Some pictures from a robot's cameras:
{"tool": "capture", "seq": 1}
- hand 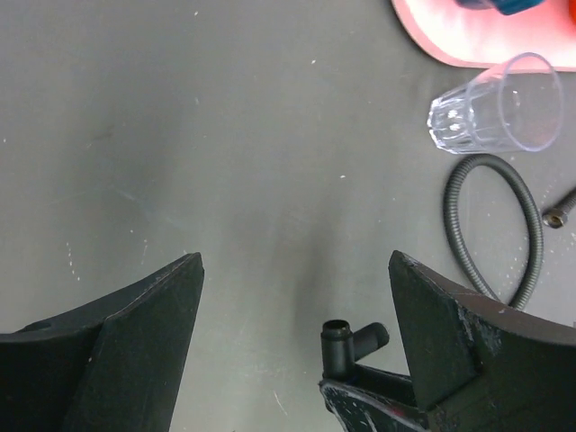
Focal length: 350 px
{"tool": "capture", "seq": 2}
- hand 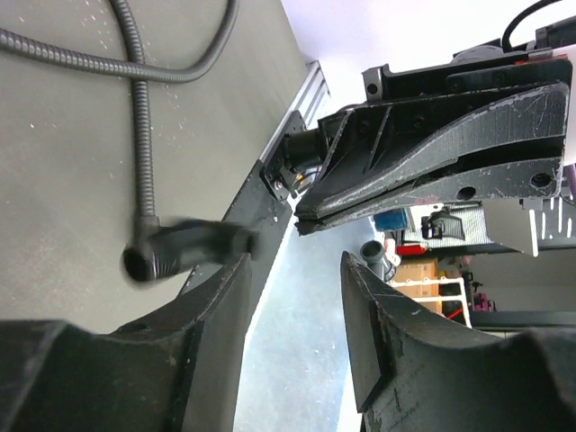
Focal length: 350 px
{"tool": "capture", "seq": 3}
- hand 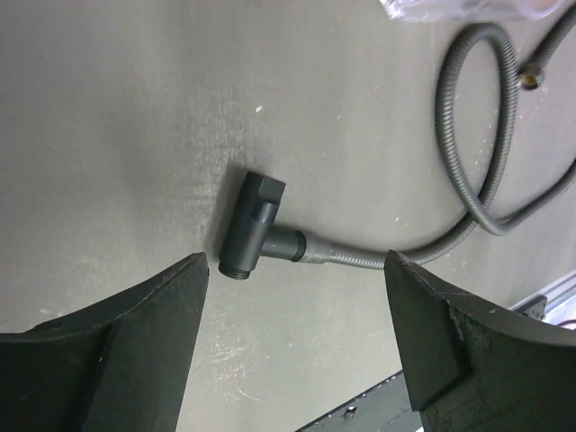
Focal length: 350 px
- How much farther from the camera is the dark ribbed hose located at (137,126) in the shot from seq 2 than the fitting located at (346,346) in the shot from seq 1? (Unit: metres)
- 0.078m
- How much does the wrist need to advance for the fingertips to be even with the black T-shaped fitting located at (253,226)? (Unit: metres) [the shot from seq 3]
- ~0.047m
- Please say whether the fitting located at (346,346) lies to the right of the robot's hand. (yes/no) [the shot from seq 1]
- yes
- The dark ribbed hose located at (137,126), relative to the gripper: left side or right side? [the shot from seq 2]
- left
